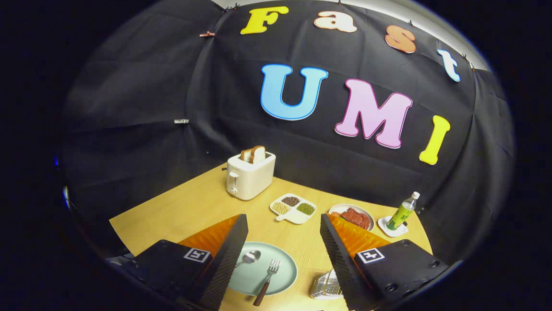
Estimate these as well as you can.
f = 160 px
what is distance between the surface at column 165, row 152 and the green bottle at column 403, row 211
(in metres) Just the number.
1.23
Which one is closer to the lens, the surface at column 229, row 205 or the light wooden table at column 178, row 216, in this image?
light wooden table at column 178, row 216
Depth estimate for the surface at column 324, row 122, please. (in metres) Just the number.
0.68
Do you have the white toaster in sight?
yep
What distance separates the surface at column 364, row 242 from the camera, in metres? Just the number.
0.08
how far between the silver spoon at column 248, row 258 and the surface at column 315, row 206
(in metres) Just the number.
0.36
